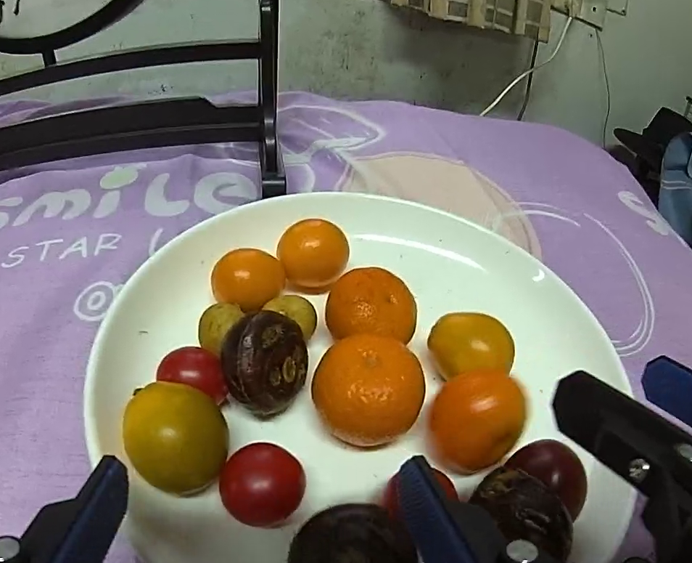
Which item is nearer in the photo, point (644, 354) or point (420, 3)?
point (644, 354)

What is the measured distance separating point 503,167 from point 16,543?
0.43 meters

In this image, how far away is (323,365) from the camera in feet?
0.56

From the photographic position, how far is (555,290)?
24.5 cm

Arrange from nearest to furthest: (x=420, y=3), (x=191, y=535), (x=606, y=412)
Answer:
(x=606, y=412), (x=191, y=535), (x=420, y=3)

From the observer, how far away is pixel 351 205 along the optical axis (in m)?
0.28

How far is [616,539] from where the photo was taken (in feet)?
0.43

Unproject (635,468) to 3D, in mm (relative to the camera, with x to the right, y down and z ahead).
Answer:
(73, 41, 85)

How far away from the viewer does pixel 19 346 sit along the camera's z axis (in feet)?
0.61

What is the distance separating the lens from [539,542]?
4.51 inches

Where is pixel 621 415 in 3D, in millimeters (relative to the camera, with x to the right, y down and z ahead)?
(73, 30, 95)

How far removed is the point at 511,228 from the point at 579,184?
0.507ft

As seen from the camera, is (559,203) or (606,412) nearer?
(606,412)

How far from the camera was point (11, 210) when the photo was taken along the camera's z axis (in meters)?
0.28

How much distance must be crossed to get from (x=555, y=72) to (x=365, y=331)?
1.09 metres

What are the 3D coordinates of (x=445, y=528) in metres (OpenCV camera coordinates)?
(0.023, 0.050, 0.082)

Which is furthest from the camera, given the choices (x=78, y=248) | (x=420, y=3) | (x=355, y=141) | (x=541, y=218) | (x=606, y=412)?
(x=420, y=3)

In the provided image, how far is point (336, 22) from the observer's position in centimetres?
84.8

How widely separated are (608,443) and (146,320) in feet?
0.64

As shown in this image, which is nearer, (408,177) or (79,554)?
(79,554)

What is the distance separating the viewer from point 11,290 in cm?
21.4

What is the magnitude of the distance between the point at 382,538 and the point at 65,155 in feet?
1.19

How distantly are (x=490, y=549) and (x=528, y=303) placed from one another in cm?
19.7
